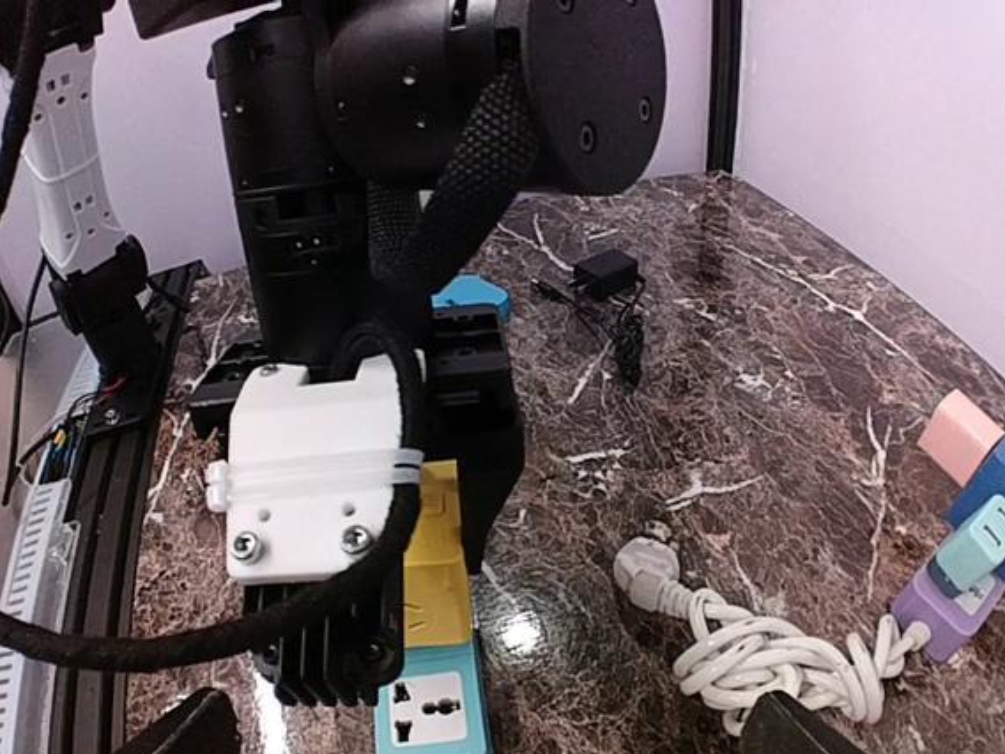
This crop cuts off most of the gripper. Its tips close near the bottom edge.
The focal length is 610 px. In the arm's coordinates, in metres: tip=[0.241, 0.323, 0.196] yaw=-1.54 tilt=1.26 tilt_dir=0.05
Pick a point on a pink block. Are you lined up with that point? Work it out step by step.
Pink block: pixel (961, 434)
Where the gripper would land if it went straight down: below the image
Gap right in the image ≈ 0.260 m
Gap up in the image ≈ 0.164 m
Image right, in the arm's axes = (cos(yaw), sin(yaw)) = (cos(-1.54), sin(-1.54)) = (0.031, -1.000)
Image up, in the arm's axes = (-sin(yaw), cos(yaw)) = (1.000, 0.031)
Move = gap right · image right + gap up · image up = 0.260 · (0.031, -1.000) + 0.164 · (1.000, 0.031) = (0.172, -0.255) m
Target = tip + move = (0.241, 0.323) + (0.172, -0.255) = (0.413, 0.068) m
Length of the move = √(0.172² + (-0.255)²) = 0.308 m
Lined up (within 0.02 m)? 0.308 ≥ 0.02, so no
